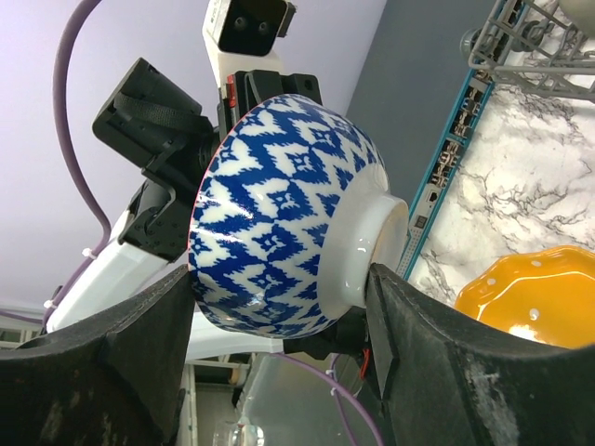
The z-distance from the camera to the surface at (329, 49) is 0.66m.
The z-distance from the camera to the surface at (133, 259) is 0.36m.
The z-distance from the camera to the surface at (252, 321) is 0.14m.
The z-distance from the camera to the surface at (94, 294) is 0.38m.
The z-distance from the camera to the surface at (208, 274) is 0.13m.
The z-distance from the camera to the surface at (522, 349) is 0.06m.
